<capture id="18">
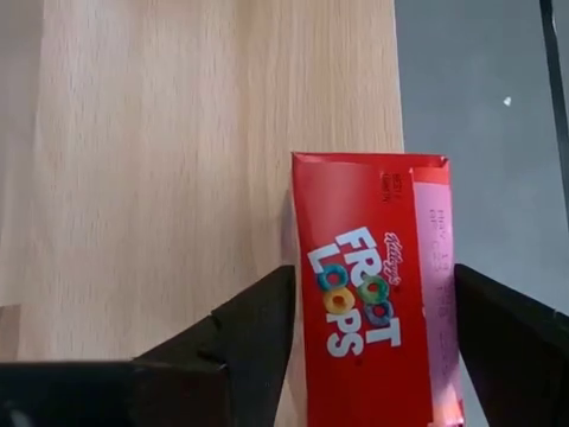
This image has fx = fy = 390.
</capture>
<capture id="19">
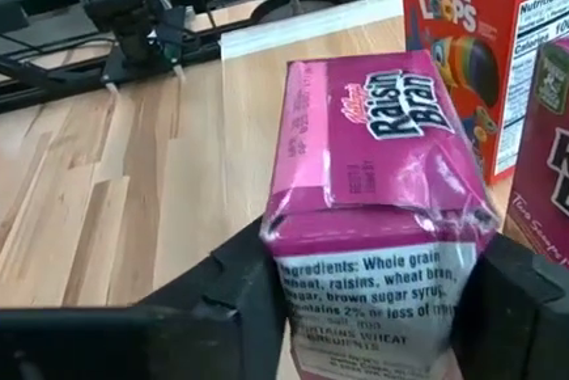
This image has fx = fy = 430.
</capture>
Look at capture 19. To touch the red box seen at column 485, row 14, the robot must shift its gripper 57 mm to the right, 44 mm up and 88 mm forward.
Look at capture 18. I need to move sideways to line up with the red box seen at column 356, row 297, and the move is 6 mm to the left.
